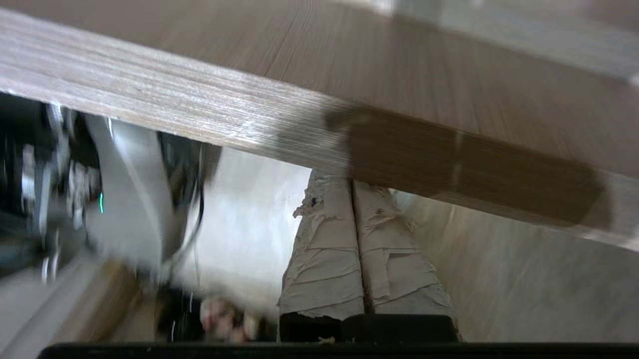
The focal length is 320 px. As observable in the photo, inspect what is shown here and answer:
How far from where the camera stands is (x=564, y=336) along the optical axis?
286mm

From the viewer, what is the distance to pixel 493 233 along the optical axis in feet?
1.382

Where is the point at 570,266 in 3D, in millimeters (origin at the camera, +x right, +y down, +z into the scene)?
(230, 78, 294)

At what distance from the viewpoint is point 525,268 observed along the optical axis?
1.149 ft

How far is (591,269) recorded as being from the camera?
27.3cm

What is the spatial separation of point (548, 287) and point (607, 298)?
0.060 meters

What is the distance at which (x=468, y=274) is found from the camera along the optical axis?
45.6 cm

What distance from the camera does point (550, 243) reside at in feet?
1.062

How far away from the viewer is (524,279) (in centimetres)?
34.6

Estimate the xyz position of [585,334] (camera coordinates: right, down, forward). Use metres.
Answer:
(0.221, 0.128, 0.265)

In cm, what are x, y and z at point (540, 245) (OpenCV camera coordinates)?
(23.1, 6.7, 33.6)

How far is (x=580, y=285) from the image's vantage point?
0.279 meters

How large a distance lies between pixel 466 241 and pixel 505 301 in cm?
12.4

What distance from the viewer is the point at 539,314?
31.6 cm
